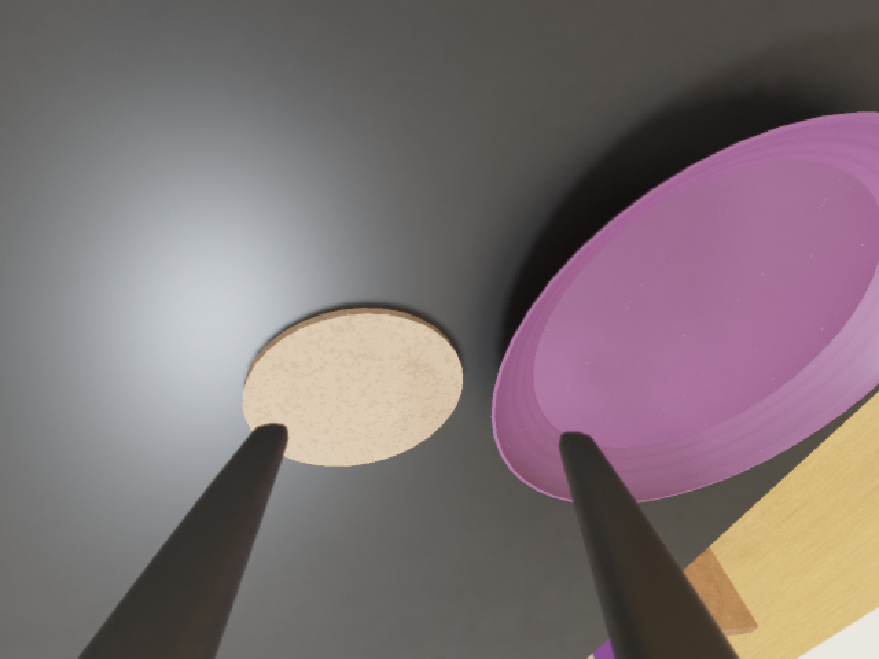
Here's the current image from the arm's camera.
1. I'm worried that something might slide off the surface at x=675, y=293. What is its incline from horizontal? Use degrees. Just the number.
0
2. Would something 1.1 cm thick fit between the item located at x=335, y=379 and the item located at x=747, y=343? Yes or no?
yes
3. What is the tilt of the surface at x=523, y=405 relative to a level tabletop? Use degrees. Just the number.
34
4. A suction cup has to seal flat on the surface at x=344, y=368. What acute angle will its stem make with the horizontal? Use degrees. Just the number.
90
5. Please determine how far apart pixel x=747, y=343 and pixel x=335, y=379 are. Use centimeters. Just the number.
21.7
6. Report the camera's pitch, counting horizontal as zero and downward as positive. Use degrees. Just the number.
47
